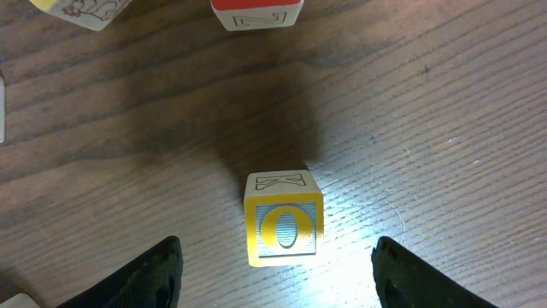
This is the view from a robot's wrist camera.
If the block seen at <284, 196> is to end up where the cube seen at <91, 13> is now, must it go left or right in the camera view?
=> left
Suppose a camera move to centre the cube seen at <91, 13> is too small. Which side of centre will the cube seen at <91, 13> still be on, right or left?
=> left
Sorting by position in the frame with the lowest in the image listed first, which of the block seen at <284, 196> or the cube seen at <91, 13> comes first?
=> the block
